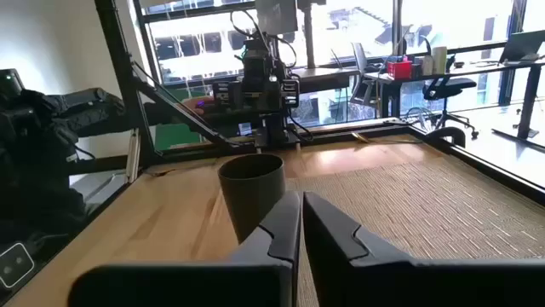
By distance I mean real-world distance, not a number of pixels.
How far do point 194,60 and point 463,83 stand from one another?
9.785 ft

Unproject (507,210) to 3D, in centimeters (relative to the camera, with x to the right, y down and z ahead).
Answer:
(32.6, 7.8, 38.9)

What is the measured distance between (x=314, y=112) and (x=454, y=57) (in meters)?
1.455

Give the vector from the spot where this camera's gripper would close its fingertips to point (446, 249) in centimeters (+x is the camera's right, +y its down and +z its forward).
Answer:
(19.1, 9.5, 21.9)

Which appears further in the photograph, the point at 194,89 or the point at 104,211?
the point at 194,89

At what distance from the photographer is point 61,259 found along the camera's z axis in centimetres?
39.6

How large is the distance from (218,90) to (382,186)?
0.375 meters

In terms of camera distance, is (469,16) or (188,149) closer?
(188,149)

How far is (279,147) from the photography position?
751mm

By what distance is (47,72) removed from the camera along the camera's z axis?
7.434ft

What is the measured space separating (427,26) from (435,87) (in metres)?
0.905

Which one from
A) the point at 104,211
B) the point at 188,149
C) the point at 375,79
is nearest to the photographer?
the point at 104,211

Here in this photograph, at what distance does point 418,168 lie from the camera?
54.8 cm

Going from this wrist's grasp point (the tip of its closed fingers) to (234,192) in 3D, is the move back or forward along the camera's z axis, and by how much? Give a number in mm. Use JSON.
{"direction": "forward", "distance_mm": 179}

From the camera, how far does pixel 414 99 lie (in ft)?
10.796

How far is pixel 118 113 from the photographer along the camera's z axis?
888 millimetres

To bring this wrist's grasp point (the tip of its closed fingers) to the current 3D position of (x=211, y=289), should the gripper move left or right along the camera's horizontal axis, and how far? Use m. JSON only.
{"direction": "left", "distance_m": 0.019}

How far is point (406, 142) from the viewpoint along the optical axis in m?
0.694

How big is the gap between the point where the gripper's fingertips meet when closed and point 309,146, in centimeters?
64.8

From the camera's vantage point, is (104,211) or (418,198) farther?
(104,211)

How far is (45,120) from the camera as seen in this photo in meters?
0.704

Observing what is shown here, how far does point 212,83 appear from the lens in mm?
574

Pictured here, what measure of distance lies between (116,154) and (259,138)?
0.462 metres

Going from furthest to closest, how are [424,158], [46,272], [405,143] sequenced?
[405,143] → [424,158] → [46,272]

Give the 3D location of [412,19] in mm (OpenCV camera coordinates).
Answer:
(1618, -1629, 3301)

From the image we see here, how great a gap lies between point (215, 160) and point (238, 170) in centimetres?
40.9

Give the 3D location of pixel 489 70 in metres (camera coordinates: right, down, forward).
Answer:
(1.735, -0.694, 2.253)
